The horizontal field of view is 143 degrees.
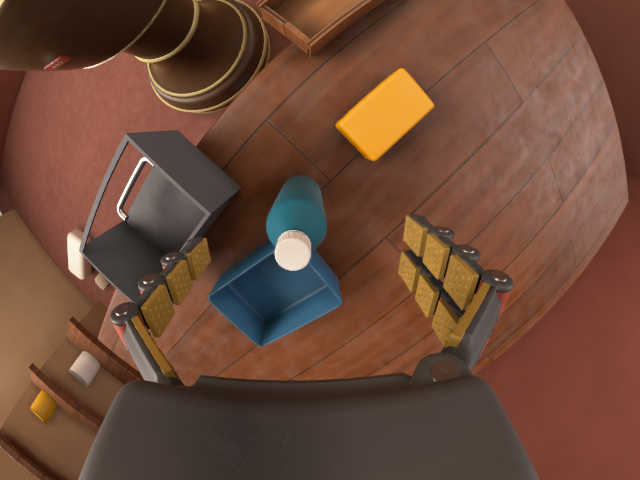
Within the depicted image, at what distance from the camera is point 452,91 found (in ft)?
1.04

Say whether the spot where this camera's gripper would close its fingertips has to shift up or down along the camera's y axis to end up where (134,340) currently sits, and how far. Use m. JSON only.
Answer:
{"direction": "down", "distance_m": 0.033}

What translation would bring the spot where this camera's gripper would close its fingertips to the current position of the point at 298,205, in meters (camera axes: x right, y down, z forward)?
(-0.010, -0.036, 0.062)

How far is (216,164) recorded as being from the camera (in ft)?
1.16

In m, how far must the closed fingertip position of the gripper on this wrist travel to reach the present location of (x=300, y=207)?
0.07

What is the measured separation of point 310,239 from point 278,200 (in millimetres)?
58

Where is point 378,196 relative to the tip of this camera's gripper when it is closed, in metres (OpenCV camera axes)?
(0.100, -0.071, 0.214)

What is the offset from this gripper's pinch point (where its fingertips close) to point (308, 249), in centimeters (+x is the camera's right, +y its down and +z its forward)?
(0.1, 0.2, 2.4)

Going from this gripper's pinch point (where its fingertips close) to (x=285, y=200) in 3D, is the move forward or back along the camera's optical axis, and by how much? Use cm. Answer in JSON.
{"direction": "forward", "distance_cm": 6.8}

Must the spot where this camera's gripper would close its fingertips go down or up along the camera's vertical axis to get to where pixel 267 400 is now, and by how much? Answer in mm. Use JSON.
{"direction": "down", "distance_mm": 28}

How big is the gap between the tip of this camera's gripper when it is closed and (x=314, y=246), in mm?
74

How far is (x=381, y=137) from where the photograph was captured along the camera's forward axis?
0.987ft

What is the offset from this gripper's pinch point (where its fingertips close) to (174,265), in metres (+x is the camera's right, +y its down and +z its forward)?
(-0.070, 0.009, -0.044)

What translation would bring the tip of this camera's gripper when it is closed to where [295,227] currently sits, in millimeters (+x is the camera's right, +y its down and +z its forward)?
(-11, -15, 47)

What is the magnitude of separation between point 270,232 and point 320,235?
0.05 m

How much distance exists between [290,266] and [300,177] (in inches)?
7.13

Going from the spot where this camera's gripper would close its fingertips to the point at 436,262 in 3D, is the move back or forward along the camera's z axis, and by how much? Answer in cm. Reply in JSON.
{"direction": "back", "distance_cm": 4.6}

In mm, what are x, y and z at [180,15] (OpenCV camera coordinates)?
(-357, -575, 407)

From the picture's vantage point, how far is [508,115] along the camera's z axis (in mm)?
328

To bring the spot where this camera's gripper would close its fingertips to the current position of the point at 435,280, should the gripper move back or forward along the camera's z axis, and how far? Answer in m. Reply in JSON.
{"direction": "back", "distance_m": 0.033}
